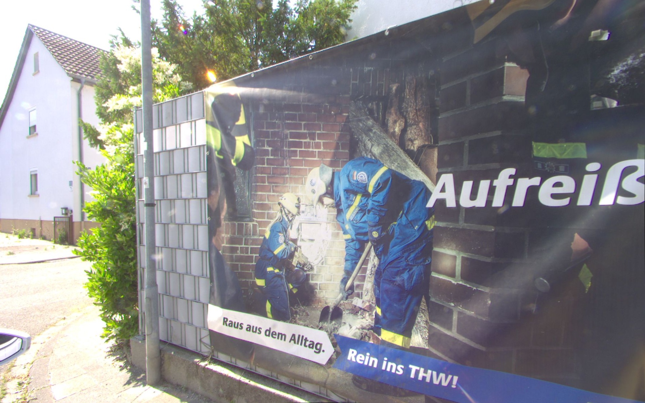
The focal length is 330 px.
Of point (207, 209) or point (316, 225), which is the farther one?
point (207, 209)

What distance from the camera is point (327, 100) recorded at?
1.92m

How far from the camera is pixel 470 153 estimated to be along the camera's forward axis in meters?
1.46

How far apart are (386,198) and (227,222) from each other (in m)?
1.27

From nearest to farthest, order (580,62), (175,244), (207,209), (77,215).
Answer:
(580,62), (207,209), (175,244), (77,215)

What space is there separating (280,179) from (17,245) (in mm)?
15501

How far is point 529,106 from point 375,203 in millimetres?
821

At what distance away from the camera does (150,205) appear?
277cm

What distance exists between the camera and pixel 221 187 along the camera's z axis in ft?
8.05

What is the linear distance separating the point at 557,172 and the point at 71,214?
16.4 m

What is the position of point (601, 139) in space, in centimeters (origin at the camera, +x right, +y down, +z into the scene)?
(108, -25, 128)

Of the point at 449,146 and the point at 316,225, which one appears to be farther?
the point at 316,225

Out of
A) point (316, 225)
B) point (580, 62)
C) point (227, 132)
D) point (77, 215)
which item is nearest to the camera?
point (580, 62)

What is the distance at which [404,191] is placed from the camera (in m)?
1.60

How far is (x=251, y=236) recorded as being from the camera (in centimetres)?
230

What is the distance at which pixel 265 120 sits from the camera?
87.4 inches

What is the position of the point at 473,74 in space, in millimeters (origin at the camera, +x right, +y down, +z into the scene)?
(695, -590, 1522)

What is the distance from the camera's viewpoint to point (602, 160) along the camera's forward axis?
1.29 metres

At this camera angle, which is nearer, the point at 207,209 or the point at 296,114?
the point at 296,114

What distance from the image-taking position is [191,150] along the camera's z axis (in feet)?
8.69

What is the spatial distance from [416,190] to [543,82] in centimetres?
67

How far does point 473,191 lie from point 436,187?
0.17 meters

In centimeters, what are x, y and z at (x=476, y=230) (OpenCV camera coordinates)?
(68, 10, 145)
